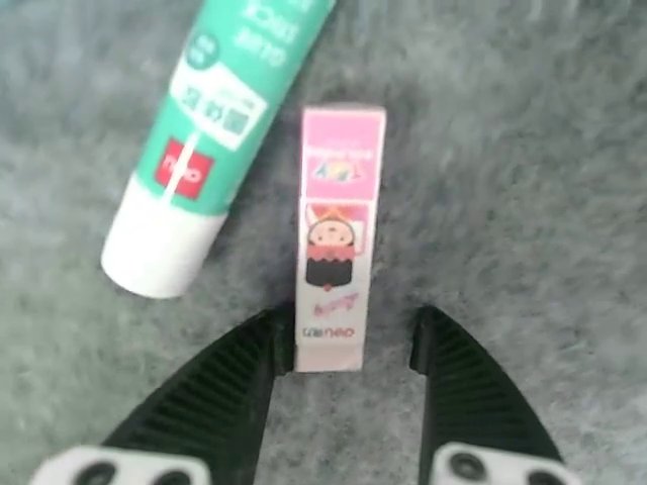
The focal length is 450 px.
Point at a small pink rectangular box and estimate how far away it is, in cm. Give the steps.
Location: (342, 143)
Edges: (299, 237), (373, 240)
Apparent size = sqrt((373 - 299)**2 + (240 - 237)**2) = 74 px
True size ~ 1.6 cm
Depth = focal length * true size / apparent size = 450 * 1.6 / 74 = 9.7 cm
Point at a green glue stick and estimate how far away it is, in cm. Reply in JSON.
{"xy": [246, 51], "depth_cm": 7.9}
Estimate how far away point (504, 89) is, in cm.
10.2
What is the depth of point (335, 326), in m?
0.11
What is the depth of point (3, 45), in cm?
9.2
